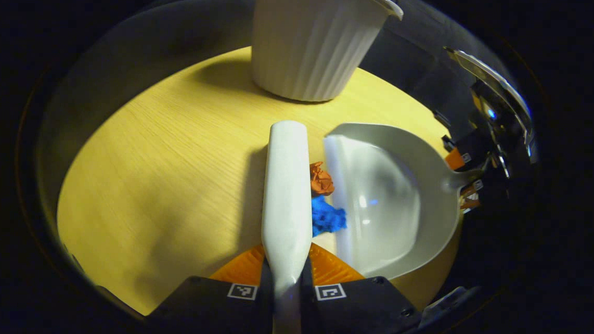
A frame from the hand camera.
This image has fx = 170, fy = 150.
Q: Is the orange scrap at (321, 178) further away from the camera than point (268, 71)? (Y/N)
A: N
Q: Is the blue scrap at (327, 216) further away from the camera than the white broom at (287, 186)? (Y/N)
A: Y
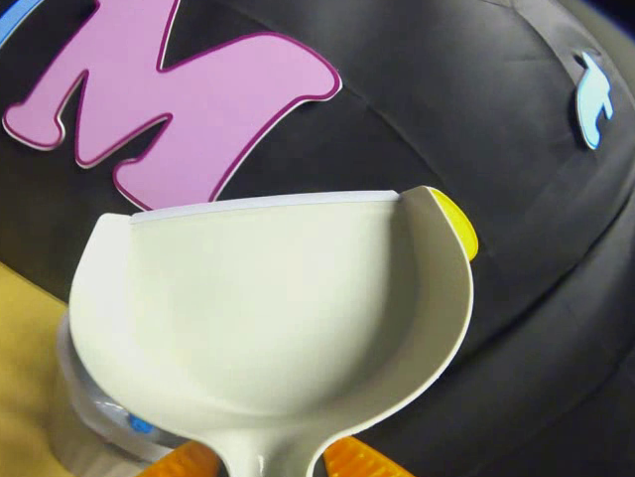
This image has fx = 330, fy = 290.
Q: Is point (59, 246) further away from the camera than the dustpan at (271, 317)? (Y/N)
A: Y
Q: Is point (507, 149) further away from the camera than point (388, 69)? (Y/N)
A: Y
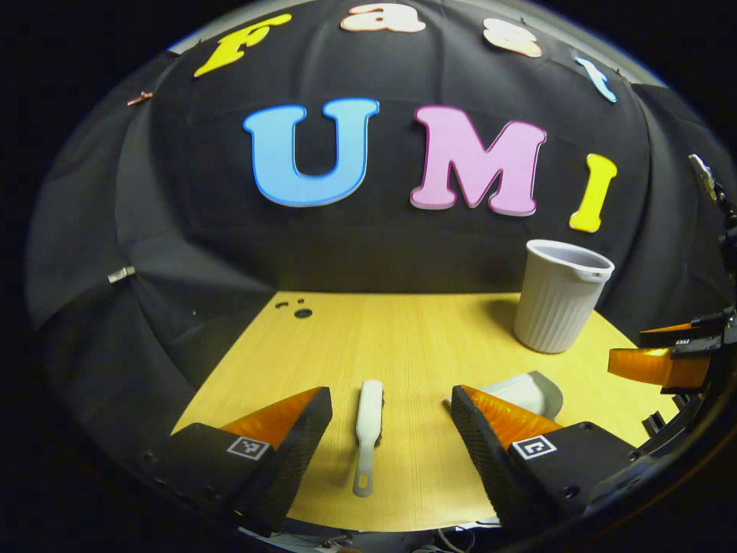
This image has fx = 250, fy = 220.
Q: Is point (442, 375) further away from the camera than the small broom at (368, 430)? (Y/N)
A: Y
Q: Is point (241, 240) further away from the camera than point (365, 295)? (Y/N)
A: N
